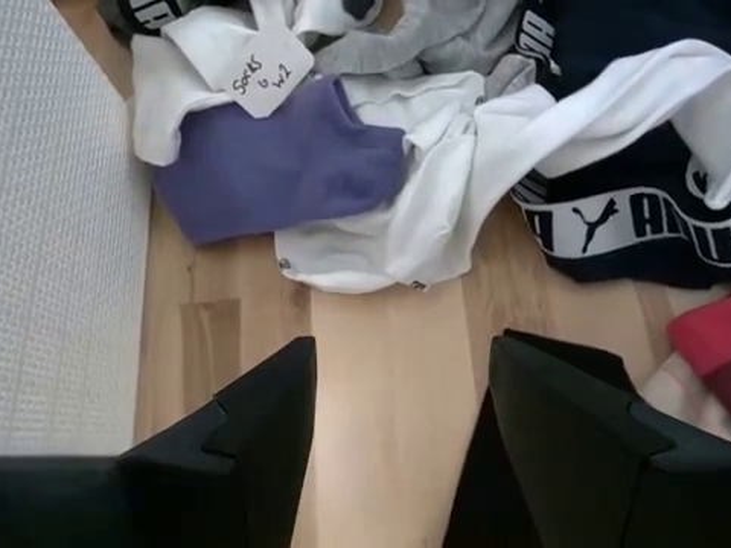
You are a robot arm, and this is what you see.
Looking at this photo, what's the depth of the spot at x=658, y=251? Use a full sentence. The depth of the spot at x=658, y=251 is 25.9 cm.
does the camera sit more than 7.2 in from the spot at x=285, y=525 Nope.
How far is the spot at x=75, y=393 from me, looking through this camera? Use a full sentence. The estimated depth of the spot at x=75, y=393 from the camera is 23.3 cm.
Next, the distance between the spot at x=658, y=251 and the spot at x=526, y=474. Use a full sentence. Measured point to point, the spot at x=658, y=251 and the spot at x=526, y=474 are 21.9 cm apart.
